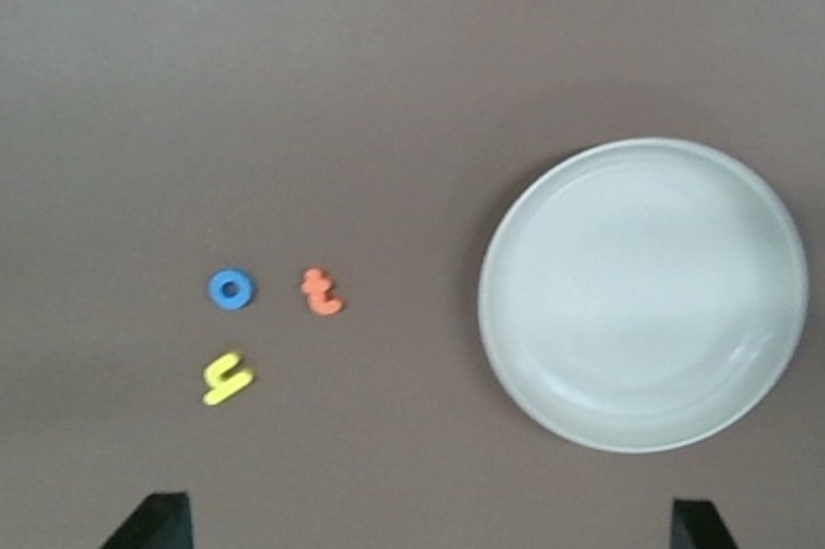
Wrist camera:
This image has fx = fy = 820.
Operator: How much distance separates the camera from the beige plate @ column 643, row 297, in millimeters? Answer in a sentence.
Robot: The distance from the camera to the beige plate @ column 643, row 297 is 517 mm.
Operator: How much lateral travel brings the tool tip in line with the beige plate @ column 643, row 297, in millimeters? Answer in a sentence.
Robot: The lateral offset of the beige plate @ column 643, row 297 from the gripper fingertips is 109 mm right.
